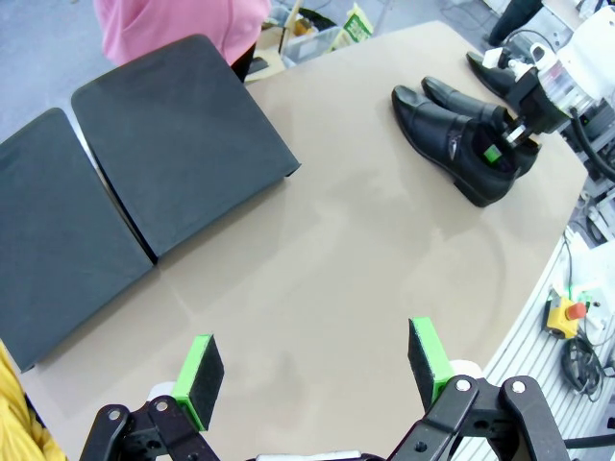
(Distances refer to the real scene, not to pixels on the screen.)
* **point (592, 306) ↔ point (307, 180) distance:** 31.2 in
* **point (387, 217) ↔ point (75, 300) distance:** 17.1 in
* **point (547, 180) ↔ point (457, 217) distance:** 12.7 in
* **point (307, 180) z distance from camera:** 20.2 in
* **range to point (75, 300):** 12.5 in
